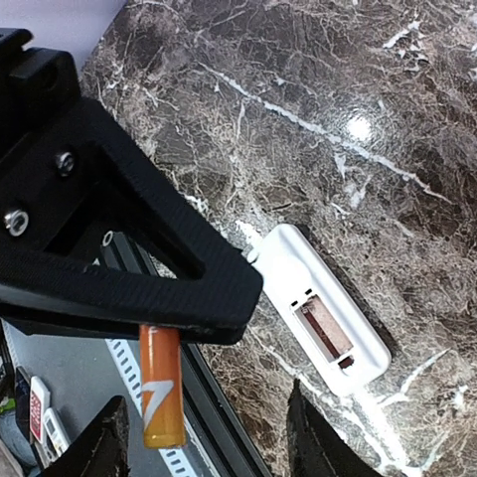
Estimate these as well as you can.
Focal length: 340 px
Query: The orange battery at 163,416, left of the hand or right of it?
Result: Left
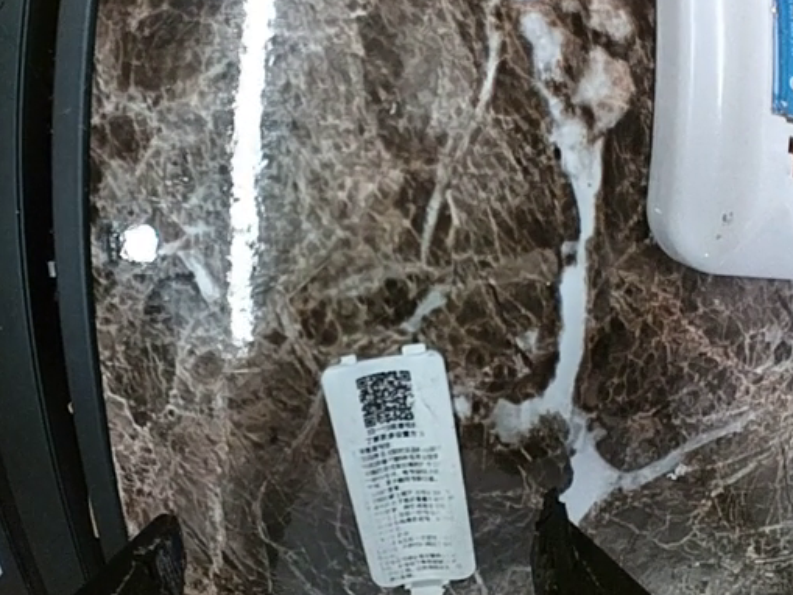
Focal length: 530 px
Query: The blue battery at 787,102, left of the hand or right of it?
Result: Right
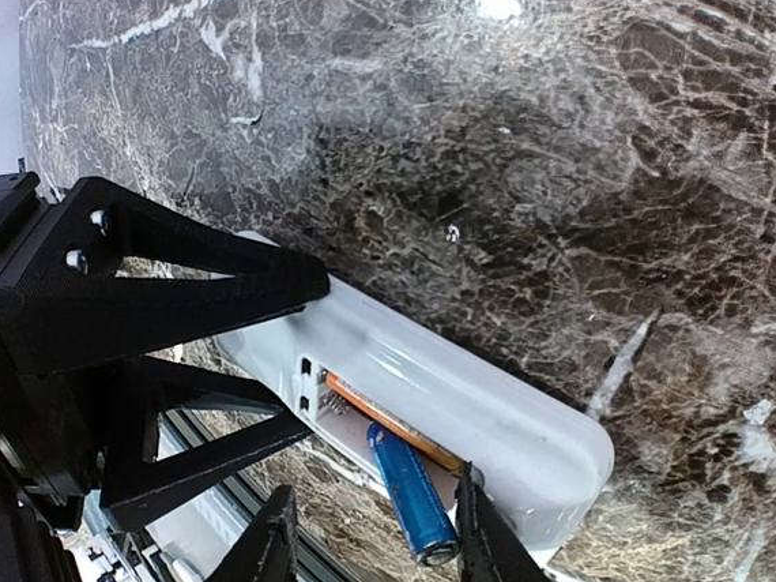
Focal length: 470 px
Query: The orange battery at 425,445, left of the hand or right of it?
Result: Right
